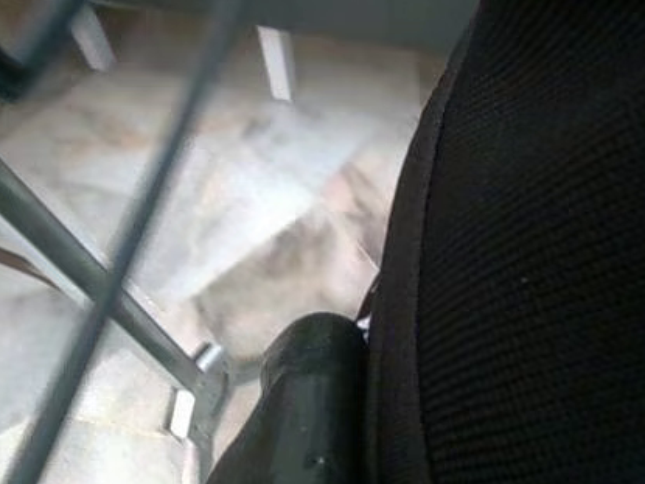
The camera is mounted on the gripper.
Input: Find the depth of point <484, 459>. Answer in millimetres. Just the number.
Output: 54
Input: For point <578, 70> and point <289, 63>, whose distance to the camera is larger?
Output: point <289, 63>
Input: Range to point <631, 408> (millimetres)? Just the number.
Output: 51
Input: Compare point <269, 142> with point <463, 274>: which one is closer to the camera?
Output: point <463, 274>
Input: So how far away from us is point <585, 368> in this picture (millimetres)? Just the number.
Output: 52
